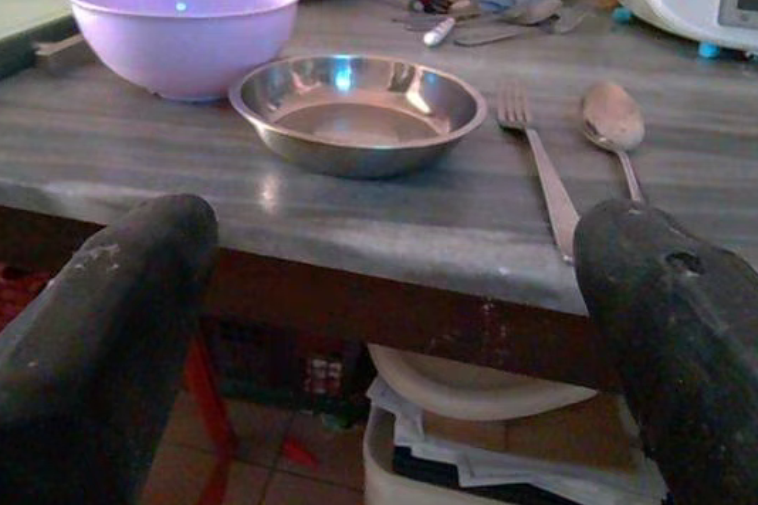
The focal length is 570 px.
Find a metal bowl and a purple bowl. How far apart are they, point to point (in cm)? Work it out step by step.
Metal bowl: at (342, 114), depth ≈ 35.3 cm
Purple bowl: at (180, 31), depth ≈ 31.5 cm
Gap in the image plane ≈ 9.8 cm
Depth gap = 35.3 − 31.5 = 3.8 cm
Distance = √(gap in the image plane² + depth gap²) = √(9.8² + 3.8²) = 10.5 cm
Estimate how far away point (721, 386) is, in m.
0.062
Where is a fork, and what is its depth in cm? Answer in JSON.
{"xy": [515, 117], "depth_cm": 37.3}
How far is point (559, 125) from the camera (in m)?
0.376
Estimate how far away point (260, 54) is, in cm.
34.7
